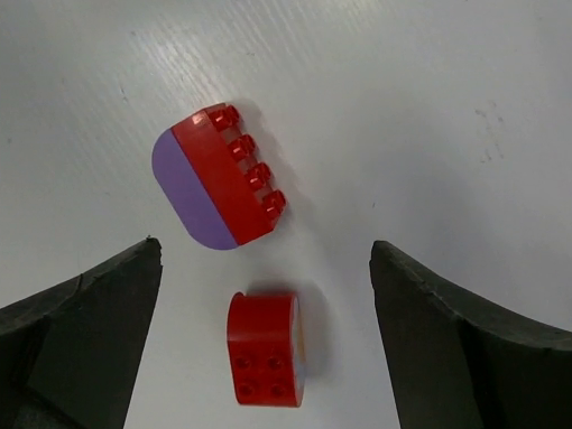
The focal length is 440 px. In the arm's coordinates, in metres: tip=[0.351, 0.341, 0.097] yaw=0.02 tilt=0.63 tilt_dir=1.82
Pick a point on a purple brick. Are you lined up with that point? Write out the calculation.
Purple brick: at (176, 177)
Going straight down, the gripper lands at: (295, 189)
Offset right in the image ≈ -0.050 m
Offset up in the image ≈ 0.011 m
Image right, in the arm's axes = (cos(yaw), sin(yaw)) = (cos(0.02), sin(0.02)) = (1.000, 0.020)
Image up, in the arm's axes = (-sin(yaw), cos(yaw)) = (-0.020, 1.000)
Move = offset right · image right + offset up · image up = -0.050 · (1.000, 0.020) + 0.011 · (-0.020, 1.000) = (-0.050, 0.010) m
New position = tip + move = (0.351, 0.341) + (-0.050, 0.010) = (0.301, 0.351) m
Length of the move = √((-0.050)² + 0.010²) = 0.051 m
Lined up (within 0.02 m)? 0.051 ≥ 0.02, so no
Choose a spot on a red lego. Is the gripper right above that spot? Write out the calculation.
Red lego: at (266, 348)
Going straight down, the gripper lands at: (295, 189)
Offset right in the image ≈ -0.008 m
Offset up in the image ≈ -0.072 m
Image right, in the arm's axes = (cos(yaw), sin(yaw)) = (cos(0.02), sin(0.02)) = (1.000, 0.020)
Image up, in the arm's axes = (-sin(yaw), cos(yaw)) = (-0.020, 1.000)
Move = offset right · image right + offset up · image up = -0.008 · (1.000, 0.020) + (-0.072) · (-0.020, 1.000) = (-0.007, -0.072) m
New position = tip + move = (0.351, 0.341) + (-0.007, -0.072) = (0.344, 0.269) m
Length of the move = √((-0.007)² + (-0.072)²) = 0.072 m
Lined up (within 0.02 m)? 0.072 ≥ 0.02, so no
